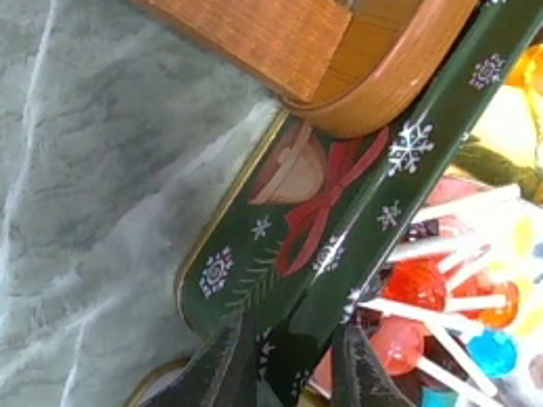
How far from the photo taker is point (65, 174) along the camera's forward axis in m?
0.17

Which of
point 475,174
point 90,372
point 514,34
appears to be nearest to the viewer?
point 514,34

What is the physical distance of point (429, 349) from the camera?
19.0cm

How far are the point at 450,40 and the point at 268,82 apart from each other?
1.38 inches

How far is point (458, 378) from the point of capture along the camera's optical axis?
191mm

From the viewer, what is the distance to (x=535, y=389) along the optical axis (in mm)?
198

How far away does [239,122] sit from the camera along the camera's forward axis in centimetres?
18.2

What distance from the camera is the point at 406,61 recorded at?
0.15m

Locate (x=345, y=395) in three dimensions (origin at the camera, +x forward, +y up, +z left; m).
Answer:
(0.103, -0.024, -0.009)

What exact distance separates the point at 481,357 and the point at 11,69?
0.12 metres

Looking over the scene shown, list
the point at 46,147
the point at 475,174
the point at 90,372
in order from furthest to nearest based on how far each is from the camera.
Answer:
1. the point at 475,174
2. the point at 90,372
3. the point at 46,147

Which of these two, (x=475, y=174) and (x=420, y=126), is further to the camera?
(x=475, y=174)

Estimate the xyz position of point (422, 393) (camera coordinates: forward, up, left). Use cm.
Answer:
(18.9, -4.5, -3.6)

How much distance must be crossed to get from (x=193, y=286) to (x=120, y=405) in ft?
0.12

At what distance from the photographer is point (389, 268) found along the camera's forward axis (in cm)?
18.2

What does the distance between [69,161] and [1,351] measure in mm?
44

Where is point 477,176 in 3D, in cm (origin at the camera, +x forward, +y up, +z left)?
(21.2, 0.7, -5.4)

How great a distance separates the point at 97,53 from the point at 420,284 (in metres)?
0.09

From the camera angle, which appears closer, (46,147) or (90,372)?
(46,147)

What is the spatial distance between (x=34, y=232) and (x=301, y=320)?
0.06 metres

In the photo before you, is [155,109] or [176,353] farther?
[176,353]

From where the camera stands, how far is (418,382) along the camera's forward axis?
0.622ft

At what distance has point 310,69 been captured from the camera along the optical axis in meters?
0.16
